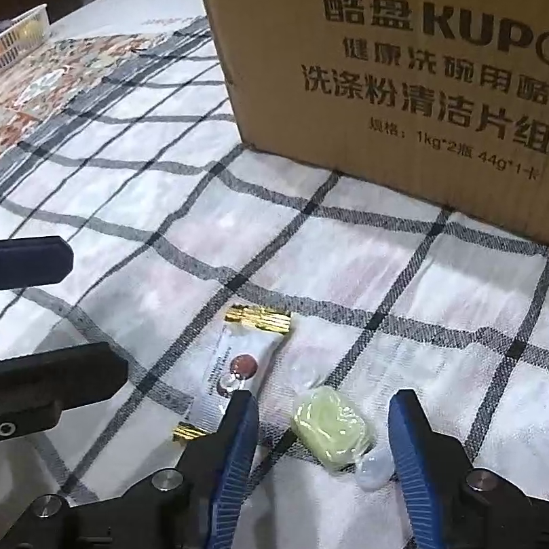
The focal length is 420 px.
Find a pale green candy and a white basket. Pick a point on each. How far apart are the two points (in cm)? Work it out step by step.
Pale green candy: pixel (326, 422), depth ≈ 12.6 cm
White basket: pixel (28, 33), depth ≈ 55.7 cm
Offset across the image ≈ 80.0 cm
Depth offset = 55.7 - 12.6 = 43.1 cm
Distance = √(offset across the image² + depth offset²) = √(80.0² + 43.1²) = 90.9 cm
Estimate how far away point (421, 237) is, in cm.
17.5
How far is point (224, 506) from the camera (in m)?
0.076
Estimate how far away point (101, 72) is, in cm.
37.2
